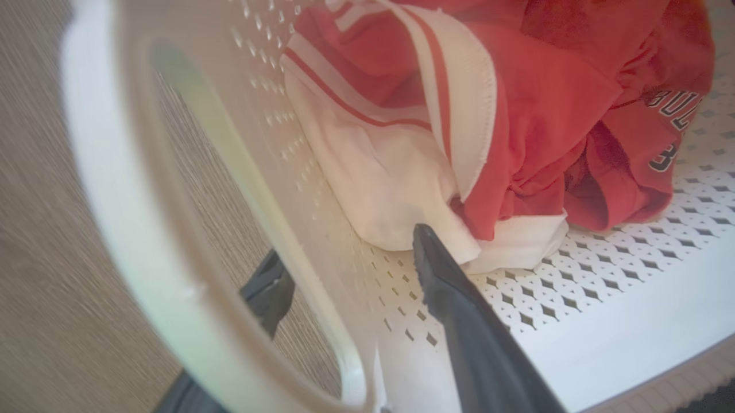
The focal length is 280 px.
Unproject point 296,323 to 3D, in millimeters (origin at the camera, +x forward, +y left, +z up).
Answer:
(265, 65, -121)

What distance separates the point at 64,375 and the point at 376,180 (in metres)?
0.37

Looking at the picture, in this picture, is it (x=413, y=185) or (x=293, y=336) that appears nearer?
(x=413, y=185)

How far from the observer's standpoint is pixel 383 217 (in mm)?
153

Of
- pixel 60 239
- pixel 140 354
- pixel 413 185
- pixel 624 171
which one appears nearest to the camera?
pixel 413 185

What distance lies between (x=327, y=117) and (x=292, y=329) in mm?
212

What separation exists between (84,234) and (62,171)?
2.05 inches

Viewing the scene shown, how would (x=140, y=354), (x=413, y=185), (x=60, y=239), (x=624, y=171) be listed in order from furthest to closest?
1. (x=140, y=354)
2. (x=60, y=239)
3. (x=624, y=171)
4. (x=413, y=185)

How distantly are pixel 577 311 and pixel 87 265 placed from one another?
35.1 cm

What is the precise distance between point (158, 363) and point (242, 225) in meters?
0.17

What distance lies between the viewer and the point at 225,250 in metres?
0.24

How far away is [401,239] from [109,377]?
33.5cm

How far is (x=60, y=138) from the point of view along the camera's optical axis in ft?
0.65

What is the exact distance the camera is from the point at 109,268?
0.752ft

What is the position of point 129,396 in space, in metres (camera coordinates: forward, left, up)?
(0.274, 0.243, -0.206)

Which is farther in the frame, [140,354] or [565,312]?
[140,354]

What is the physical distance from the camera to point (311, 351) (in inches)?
10.84

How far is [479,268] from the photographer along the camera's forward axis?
162 millimetres

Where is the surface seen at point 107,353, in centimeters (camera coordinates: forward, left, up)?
(25.5, 24.5, -15.0)

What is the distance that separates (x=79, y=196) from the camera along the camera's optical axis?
210mm

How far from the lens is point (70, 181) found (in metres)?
0.21

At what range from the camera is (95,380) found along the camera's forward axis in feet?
0.86

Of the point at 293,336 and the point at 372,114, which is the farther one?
the point at 293,336
